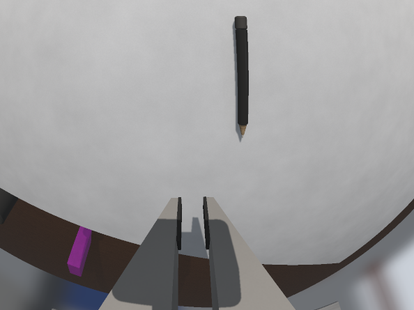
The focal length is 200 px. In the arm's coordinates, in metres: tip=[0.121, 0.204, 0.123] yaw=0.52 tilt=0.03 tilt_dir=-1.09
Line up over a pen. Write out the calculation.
Pen: at (242, 71)
Where the gripper would land: (191, 147)
Error right in the picture ≈ 0.034 m
Error up in the picture ≈ 0.068 m
Picture right, in the arm's axes = (cos(yaw), sin(yaw)) = (cos(0.52), sin(0.52)) = (0.868, 0.497)
Picture up, in the arm's axes = (-sin(yaw), cos(yaw)) = (-0.497, 0.868)
Move = error right × picture right + error up × picture up = 0.034 × (0.868, 0.497) + 0.068 × (-0.497, 0.868) = (-0.004, 0.076) m
Target = tip + move = (0.121, 0.204) + (-0.004, 0.076) = (0.117, 0.280) m
Distance to move = √((-0.004)² + 0.076²) = 0.076 m
Lined up before moving (within 0.02 m)? 0.076 ≥ 0.02, so no
